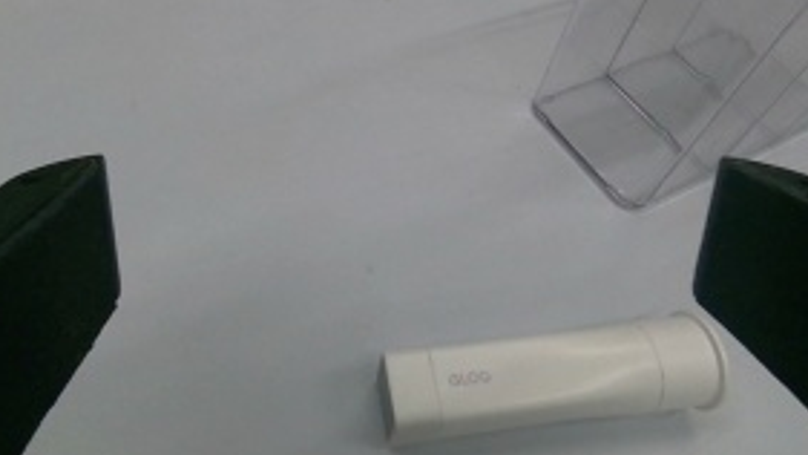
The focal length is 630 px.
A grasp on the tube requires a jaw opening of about two centimetres.
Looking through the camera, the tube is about sixteen centimetres away.
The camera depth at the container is sixteen centimetres.
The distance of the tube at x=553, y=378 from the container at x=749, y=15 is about eleven centimetres.
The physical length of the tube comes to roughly nine centimetres.
